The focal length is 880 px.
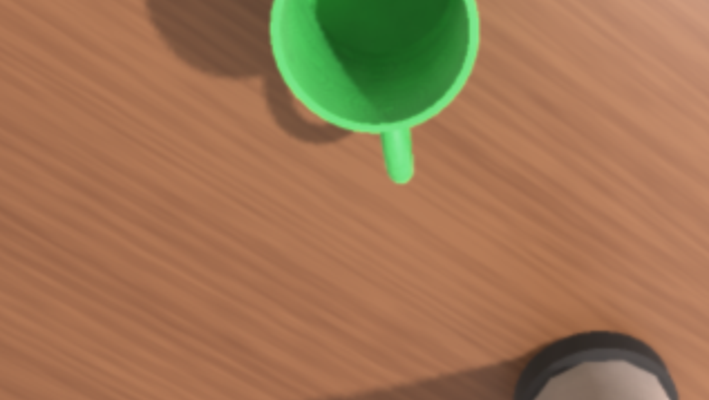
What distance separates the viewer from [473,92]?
16.49 inches

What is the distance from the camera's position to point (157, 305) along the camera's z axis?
47.5cm

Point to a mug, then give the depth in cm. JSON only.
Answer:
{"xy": [376, 21], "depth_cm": 40.3}

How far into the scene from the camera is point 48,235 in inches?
18.12

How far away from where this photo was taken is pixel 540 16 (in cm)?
40.3

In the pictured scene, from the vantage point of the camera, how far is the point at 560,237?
0.45m

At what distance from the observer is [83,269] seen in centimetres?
46.8

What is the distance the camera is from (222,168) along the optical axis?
0.44 m
